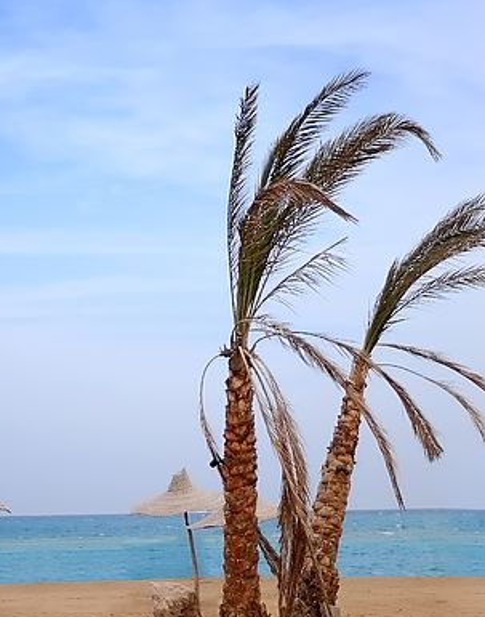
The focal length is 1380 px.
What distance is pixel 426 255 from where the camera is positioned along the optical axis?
15375mm

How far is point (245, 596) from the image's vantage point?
1365cm

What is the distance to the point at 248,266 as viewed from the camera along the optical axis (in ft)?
44.9

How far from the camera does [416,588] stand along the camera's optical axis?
25129 millimetres

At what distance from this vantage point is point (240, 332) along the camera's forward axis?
44.8ft

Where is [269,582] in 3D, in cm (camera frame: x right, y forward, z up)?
(56, 2847, -562)

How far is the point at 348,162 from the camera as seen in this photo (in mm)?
14436

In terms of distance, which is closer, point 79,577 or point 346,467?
point 346,467

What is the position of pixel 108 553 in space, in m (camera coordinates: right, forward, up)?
(-6.57, 68.03, -11.98)

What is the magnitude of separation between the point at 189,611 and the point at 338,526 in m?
2.03

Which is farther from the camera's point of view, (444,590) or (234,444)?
(444,590)

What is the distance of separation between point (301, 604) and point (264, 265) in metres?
3.75

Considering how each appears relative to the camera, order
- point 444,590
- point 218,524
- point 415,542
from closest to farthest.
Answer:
point 218,524, point 444,590, point 415,542

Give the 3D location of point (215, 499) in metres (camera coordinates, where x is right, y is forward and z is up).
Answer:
(-0.42, 21.41, -2.94)

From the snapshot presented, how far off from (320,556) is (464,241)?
381 centimetres

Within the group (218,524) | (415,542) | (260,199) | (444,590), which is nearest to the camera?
(260,199)

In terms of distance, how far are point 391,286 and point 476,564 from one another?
134 ft

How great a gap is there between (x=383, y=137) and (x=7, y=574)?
138ft

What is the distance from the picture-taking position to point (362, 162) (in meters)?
14.6

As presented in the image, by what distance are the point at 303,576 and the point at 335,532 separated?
0.71 metres

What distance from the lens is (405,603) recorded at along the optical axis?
2118 cm

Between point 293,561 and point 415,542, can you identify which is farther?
point 415,542

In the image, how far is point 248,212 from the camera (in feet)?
44.4
